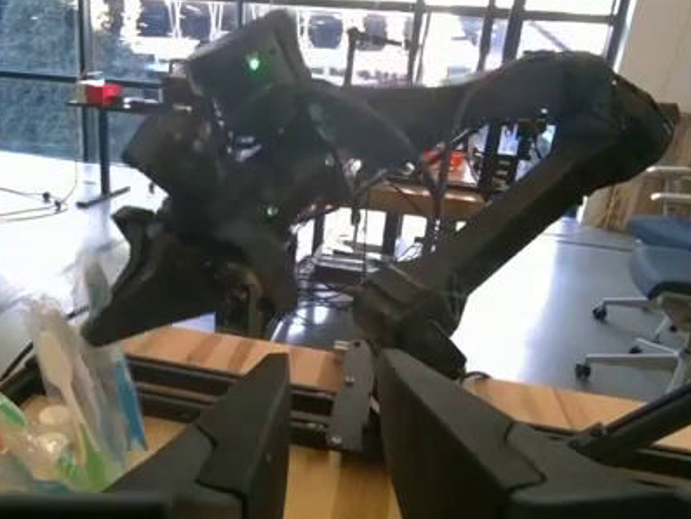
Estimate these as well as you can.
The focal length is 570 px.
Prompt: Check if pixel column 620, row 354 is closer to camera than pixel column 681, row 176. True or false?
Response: True.

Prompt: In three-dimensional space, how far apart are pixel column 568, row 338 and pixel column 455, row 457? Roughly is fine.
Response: 3.0 m.

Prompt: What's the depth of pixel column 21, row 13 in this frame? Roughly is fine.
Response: 4.2 m.

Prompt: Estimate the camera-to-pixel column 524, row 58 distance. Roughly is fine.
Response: 0.5 m.

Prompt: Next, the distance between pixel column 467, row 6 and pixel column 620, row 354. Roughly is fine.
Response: 2.5 m.

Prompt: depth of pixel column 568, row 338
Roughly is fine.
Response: 2.8 m.

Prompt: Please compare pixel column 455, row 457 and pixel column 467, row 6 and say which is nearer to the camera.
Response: Pixel column 455, row 457.

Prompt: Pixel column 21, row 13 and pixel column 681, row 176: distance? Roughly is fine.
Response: 4.7 m.

